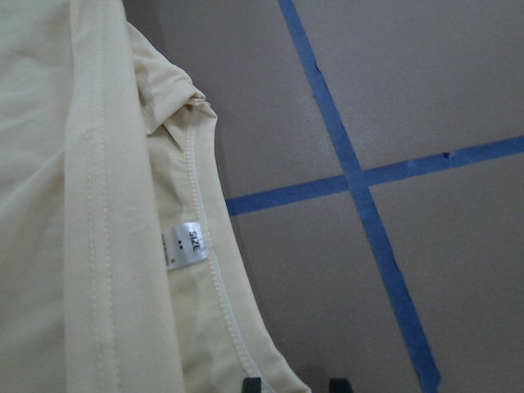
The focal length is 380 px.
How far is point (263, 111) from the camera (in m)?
0.224
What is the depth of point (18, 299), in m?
0.177
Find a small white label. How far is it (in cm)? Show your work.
Position in the image: (187, 244)
Opposite edges: (179, 224), (187, 265)
Size in pixels = sqrt((187 - 179)^2 + (265 - 224)^2) = 42 px
Physical size ≈ 2.1 cm
Distance = focal length * physical size / size in pixels = 380 * 2.1 / 42 = 19.0 cm
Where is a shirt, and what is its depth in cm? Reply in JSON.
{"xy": [49, 205], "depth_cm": 19.4}
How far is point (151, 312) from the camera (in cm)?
15.9
